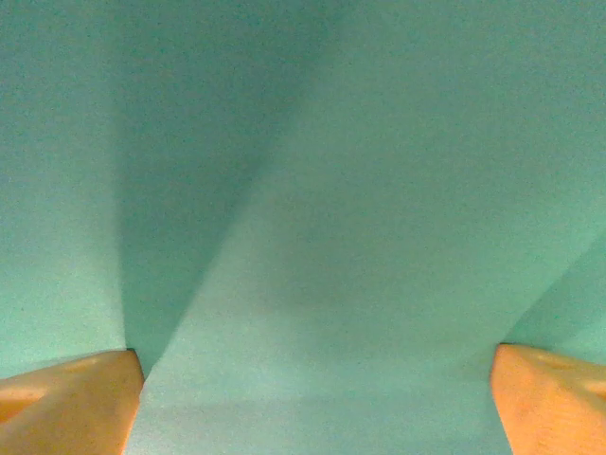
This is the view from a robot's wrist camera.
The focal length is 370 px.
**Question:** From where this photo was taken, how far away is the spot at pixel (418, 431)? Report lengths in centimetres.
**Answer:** Its depth is about 10.3 cm.

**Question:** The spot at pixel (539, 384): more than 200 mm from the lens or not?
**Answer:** no

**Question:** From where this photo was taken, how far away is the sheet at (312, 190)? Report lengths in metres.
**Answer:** Approximately 0.074 m.

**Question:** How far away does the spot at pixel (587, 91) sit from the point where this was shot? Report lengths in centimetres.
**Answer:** It's about 6.6 cm away.

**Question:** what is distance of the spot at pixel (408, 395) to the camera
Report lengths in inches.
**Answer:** I'd estimate 3.8 in.

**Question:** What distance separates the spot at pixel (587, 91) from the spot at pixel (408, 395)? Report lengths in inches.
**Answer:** The distance is about 3.1 in.

